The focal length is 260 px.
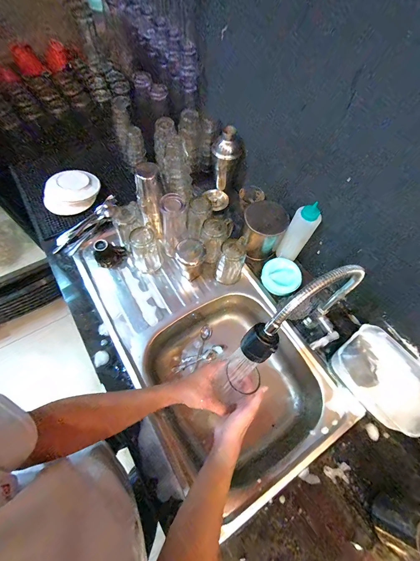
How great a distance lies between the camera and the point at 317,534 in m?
0.477

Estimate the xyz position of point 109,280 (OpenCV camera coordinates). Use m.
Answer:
(-0.265, -0.001, 0.683)

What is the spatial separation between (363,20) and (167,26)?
1.585ft

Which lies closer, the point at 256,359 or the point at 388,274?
the point at 256,359

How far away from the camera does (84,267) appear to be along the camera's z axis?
0.699m

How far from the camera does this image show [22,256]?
1270mm

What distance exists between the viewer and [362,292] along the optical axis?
637 mm

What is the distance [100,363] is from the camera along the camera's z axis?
59.1cm

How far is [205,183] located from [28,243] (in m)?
0.943

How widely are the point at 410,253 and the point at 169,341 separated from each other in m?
0.622

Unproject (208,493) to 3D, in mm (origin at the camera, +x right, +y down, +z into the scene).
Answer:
(-2, 344, 417)

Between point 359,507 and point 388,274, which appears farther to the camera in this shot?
point 388,274

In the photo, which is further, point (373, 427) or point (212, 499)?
point (373, 427)

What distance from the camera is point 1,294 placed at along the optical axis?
4.040ft

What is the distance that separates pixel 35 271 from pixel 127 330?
36.23 inches

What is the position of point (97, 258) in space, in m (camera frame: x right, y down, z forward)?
(-0.301, -0.058, 0.689)

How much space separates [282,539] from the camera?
0.470 m

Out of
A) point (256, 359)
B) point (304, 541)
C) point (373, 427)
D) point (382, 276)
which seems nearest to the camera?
point (256, 359)

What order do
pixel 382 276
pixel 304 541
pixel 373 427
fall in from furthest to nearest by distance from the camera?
pixel 382 276, pixel 373 427, pixel 304 541

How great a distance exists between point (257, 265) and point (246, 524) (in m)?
0.559

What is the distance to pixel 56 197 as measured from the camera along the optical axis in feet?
2.470

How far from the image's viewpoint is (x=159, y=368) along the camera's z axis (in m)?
0.698

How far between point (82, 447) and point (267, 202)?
2.229 ft
